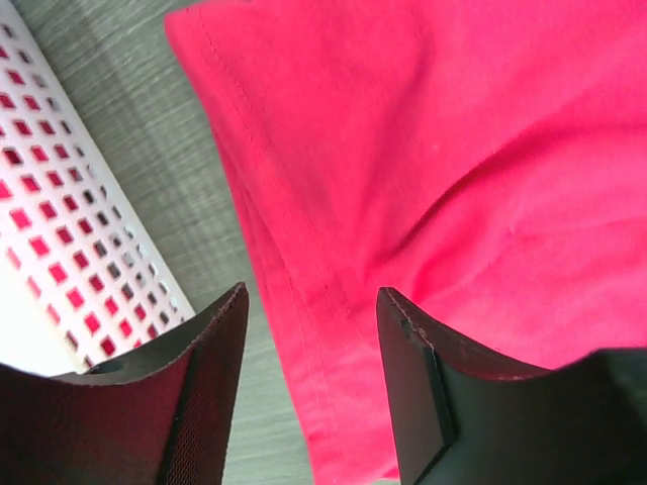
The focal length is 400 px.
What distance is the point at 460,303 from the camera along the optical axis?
7.38 inches

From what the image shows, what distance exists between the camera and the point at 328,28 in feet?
0.511

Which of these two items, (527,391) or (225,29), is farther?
(225,29)

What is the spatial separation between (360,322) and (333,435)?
3.27 inches

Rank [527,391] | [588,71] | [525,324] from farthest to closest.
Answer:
[525,324], [588,71], [527,391]

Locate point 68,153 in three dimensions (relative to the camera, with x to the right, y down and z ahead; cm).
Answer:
(-10.8, -3.9, 16.6)

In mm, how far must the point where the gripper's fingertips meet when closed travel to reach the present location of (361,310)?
52

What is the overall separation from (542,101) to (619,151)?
3.3 cm

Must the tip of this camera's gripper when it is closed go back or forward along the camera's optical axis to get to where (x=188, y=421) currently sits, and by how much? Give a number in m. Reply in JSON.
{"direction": "back", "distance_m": 0.071}

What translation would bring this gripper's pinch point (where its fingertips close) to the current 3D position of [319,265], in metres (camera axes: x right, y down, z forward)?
(0.001, -0.008, 0.043)

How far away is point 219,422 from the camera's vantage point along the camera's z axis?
0.342 ft

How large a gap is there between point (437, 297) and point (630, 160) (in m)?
0.089

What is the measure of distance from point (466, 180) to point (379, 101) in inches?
1.84

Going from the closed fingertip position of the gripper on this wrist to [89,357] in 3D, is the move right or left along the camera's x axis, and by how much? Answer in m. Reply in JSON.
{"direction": "left", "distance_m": 0.076}

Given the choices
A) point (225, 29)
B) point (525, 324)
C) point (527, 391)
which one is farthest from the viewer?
point (525, 324)

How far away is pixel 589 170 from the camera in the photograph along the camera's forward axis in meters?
0.146

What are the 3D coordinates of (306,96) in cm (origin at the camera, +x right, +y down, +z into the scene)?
(-0.7, -6.2, 16.6)

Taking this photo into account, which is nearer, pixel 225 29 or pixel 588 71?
pixel 588 71

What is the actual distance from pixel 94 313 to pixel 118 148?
9.4 centimetres

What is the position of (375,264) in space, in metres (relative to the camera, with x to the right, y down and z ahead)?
(0.023, 0.009, 0.183)

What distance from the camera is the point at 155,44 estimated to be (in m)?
0.174

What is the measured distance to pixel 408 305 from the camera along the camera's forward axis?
121mm

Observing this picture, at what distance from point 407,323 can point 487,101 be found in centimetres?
9.6

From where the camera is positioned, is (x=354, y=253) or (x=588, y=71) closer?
(x=588, y=71)

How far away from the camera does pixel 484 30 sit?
145 millimetres

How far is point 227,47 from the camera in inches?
6.53

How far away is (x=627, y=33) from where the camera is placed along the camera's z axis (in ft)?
0.445
